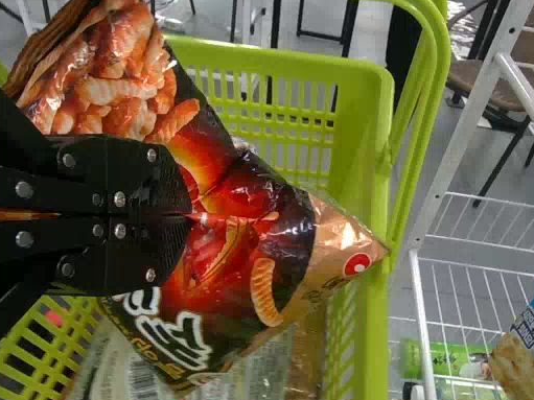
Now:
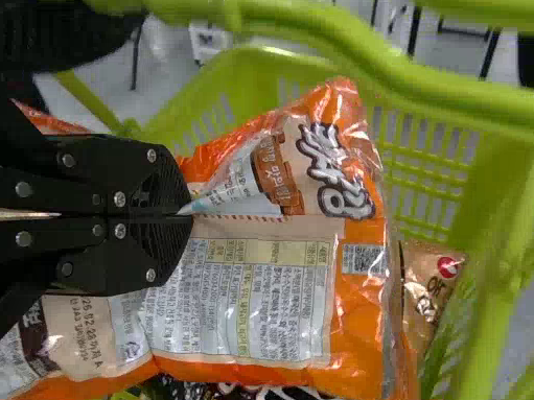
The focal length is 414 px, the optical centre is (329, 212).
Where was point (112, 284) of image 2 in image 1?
on the gripper
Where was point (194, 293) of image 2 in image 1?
hidden
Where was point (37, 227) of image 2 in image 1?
on the gripper
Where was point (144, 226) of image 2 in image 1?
on the gripper
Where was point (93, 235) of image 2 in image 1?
on the gripper
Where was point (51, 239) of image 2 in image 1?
on the gripper
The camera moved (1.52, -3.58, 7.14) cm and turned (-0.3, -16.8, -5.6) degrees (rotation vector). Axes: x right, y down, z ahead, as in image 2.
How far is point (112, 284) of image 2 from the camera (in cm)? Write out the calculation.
In image 1: it moves with the camera, so can't triangulate
Depth ≈ 12.5 cm
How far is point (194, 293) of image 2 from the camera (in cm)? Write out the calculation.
In image 1: hidden, so can't triangulate
Depth ≈ 15.5 cm
